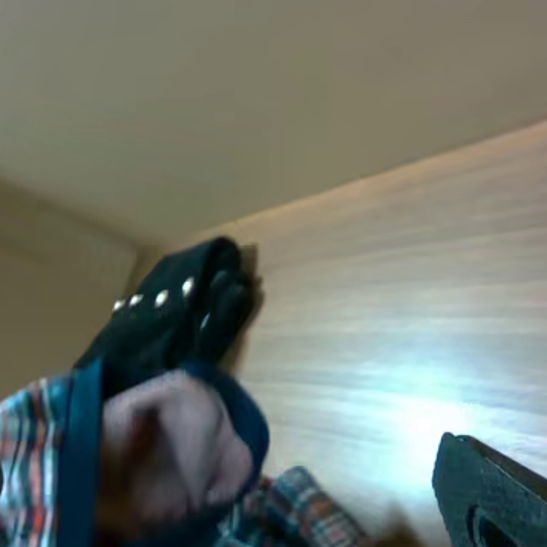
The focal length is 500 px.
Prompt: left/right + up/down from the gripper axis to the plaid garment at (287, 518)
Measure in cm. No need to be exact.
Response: Right by 4 cm / down by 22 cm

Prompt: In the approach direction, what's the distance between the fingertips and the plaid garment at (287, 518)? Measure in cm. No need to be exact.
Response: 16 cm

